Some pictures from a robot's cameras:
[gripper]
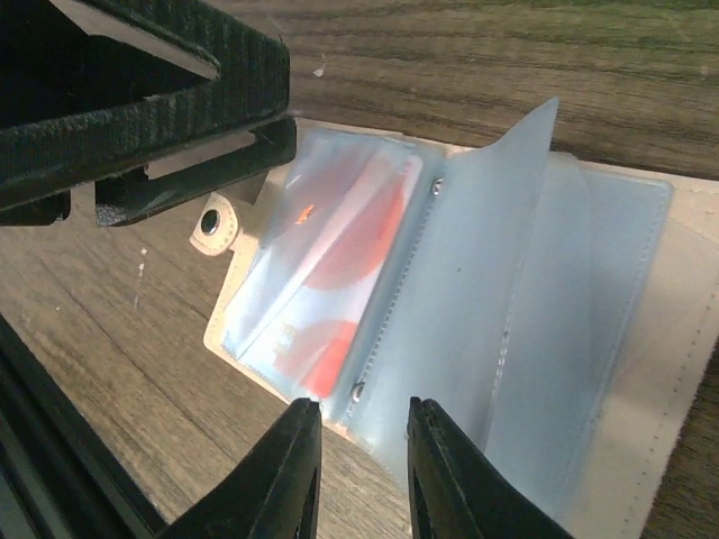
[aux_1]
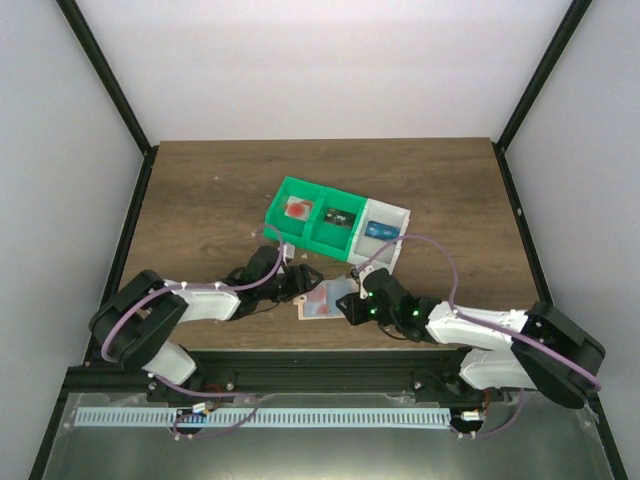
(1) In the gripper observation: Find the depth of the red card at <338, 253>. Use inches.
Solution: 6 in.
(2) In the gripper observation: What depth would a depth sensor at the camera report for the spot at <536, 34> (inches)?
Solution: 6 in.
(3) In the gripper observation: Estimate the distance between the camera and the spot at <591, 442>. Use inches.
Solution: 4 in.
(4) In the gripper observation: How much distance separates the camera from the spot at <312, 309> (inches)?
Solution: 6 in.
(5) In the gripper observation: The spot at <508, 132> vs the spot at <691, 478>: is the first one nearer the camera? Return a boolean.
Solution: False
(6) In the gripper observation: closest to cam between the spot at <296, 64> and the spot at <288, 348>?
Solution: The spot at <288, 348>.
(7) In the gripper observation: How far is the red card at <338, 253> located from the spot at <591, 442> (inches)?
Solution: 4 in.
